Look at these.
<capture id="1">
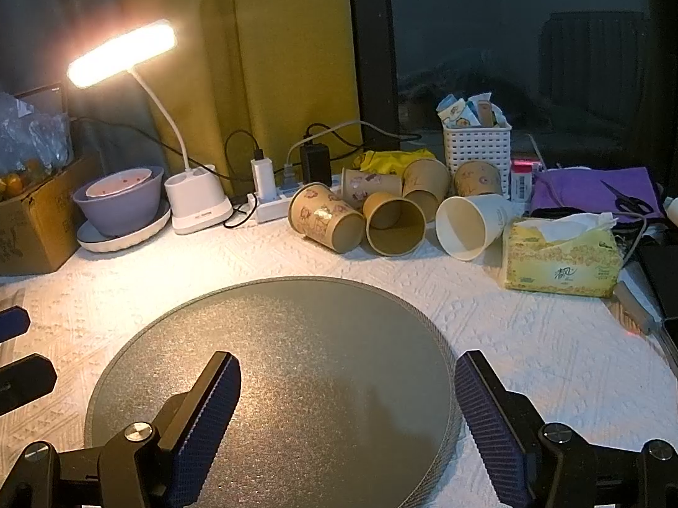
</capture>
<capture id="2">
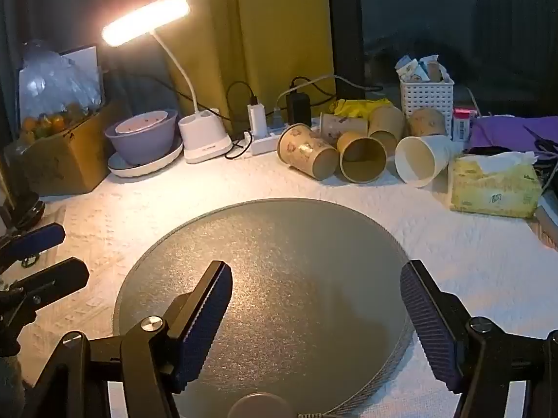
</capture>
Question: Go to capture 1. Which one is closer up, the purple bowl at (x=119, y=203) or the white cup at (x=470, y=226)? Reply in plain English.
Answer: Of the two, the purple bowl at (x=119, y=203) and the white cup at (x=470, y=226), the one nearest the camera is the white cup.

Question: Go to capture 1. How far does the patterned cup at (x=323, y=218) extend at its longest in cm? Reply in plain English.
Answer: The longest measurement of the patterned cup at (x=323, y=218) is around 10 cm.

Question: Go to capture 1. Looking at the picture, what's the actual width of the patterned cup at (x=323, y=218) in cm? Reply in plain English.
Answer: The physical width of the patterned cup at (x=323, y=218) comes out to 6 cm.

